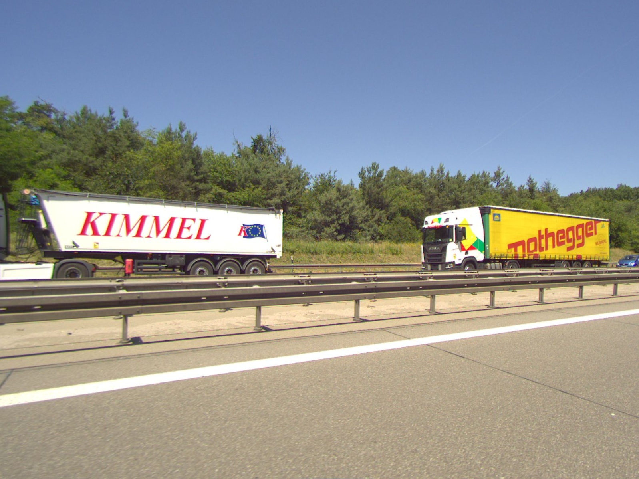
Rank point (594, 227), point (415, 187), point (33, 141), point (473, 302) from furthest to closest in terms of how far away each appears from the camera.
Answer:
1. point (415, 187)
2. point (33, 141)
3. point (594, 227)
4. point (473, 302)

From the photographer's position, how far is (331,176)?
47.4 m

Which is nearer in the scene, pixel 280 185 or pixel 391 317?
pixel 391 317

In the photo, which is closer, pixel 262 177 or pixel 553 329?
pixel 553 329

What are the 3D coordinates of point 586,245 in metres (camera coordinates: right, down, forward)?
(18.93, 0.42, 27.06)

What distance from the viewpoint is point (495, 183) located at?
74.2m

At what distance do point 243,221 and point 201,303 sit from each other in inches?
559

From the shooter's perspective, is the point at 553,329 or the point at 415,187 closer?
the point at 553,329

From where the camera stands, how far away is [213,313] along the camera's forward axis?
8040 mm

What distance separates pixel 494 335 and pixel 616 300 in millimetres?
6734

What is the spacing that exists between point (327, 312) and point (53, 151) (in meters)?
40.8

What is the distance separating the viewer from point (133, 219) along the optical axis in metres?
17.4

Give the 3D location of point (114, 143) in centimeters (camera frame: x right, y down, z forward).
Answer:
(-1942, -872, 3829)

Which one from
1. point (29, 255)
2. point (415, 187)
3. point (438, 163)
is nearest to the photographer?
point (29, 255)

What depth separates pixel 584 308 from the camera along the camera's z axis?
360 inches

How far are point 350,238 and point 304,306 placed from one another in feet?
110

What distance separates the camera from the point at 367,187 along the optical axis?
5593 centimetres

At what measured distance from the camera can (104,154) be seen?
38.3m

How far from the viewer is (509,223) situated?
75.0ft

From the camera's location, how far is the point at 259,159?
51573 millimetres

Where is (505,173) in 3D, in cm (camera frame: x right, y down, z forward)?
(3562, -1223, 7410)

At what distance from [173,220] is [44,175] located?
56.7 feet

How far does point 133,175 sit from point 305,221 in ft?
70.4
